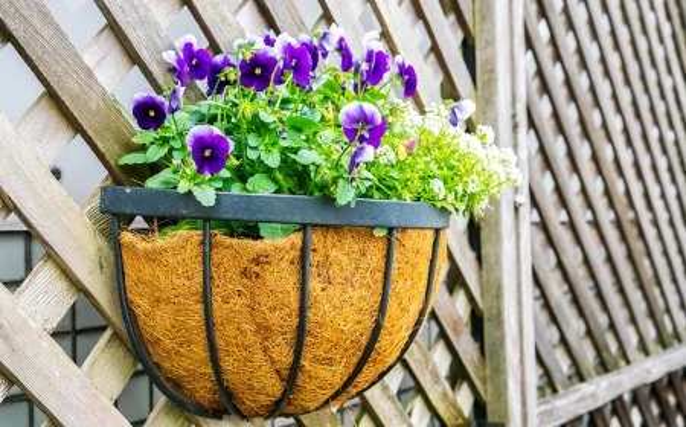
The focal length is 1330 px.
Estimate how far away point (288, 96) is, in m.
1.400
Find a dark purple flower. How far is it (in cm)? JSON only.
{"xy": [208, 148], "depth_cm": 126.5}
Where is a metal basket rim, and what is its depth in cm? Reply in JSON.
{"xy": [272, 208], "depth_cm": 129.4}
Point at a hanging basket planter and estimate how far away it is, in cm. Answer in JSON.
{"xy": [275, 296], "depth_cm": 131.0}
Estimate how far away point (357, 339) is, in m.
1.380
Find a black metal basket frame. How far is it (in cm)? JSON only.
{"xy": [269, 214], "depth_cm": 129.2}
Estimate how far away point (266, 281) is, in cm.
130.2
